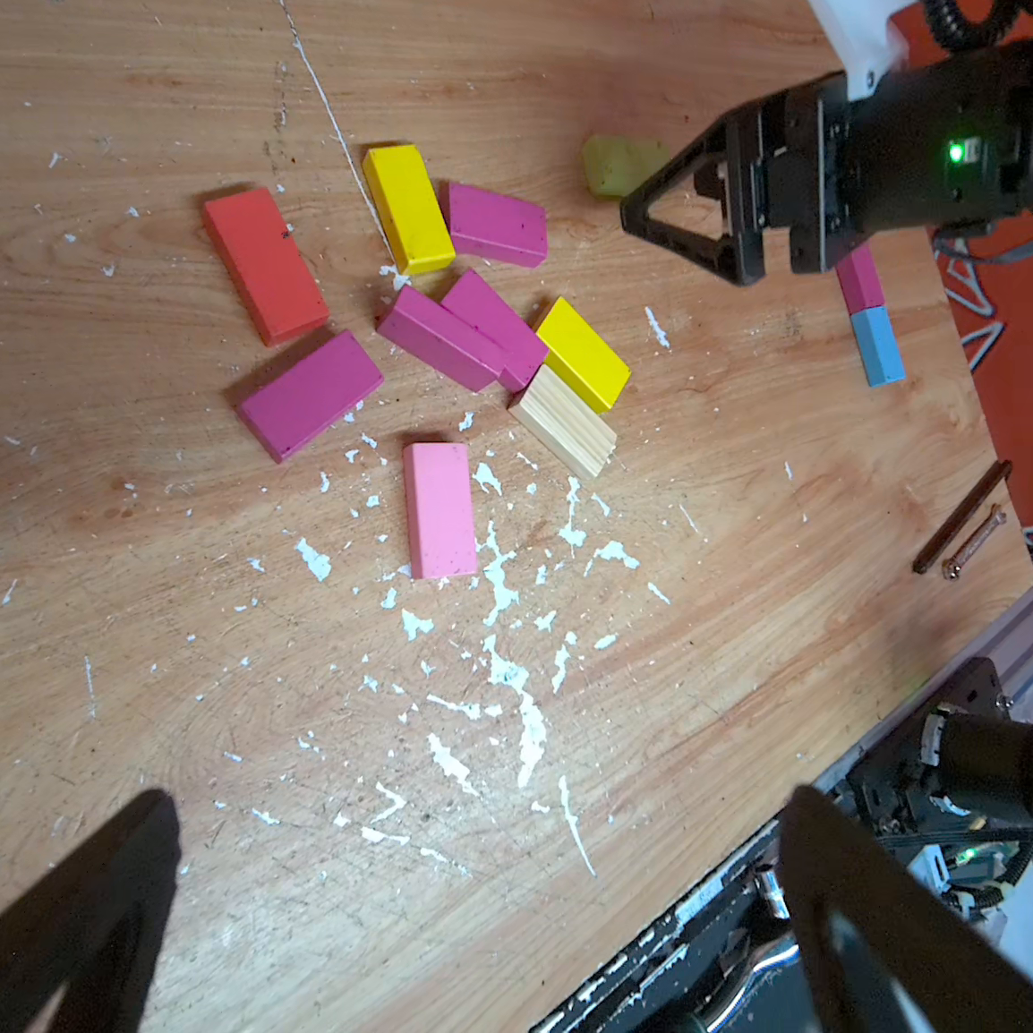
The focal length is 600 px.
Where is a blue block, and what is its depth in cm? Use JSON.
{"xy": [883, 367], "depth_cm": 46.8}
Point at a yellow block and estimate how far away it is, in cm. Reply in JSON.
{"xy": [394, 169], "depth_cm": 30.0}
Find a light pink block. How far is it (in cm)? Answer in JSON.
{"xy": [436, 464], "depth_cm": 28.6}
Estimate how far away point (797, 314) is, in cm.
44.9
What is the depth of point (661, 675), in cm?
34.3
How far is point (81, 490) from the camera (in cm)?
23.3
